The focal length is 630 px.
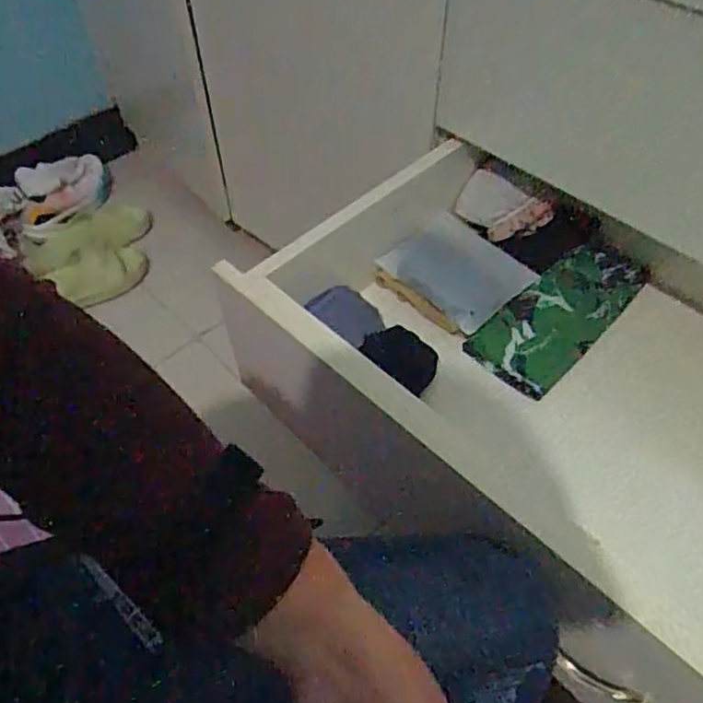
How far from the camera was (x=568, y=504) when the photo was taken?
2.050 feet

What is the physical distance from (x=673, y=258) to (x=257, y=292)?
487 millimetres

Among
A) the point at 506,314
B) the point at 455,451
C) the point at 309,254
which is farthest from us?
the point at 506,314

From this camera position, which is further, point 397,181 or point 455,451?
point 397,181

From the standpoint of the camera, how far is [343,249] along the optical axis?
71.6 cm

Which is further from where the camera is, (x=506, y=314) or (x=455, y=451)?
(x=506, y=314)

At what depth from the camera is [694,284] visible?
29.23 inches

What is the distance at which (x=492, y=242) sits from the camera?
31.12 inches

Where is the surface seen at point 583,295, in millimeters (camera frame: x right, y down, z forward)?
(279, -68, 760)

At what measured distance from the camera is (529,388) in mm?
699

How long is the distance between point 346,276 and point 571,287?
0.894 feet

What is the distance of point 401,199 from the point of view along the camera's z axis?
0.735m

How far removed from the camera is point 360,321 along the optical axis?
764 mm

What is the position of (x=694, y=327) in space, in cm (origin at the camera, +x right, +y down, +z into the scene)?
(40.4, -2.8, 74.8)

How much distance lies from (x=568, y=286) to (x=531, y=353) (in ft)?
0.351

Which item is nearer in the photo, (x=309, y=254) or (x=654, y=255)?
(x=309, y=254)

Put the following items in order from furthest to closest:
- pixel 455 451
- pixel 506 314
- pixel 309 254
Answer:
pixel 506 314 → pixel 309 254 → pixel 455 451

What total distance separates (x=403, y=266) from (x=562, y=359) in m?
0.227

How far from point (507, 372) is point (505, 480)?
145 millimetres

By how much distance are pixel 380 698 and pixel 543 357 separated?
1.565ft

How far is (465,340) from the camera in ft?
2.373

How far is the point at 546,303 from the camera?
758 millimetres

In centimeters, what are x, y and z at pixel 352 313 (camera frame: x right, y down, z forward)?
(0.1, -4.6, 76.0)
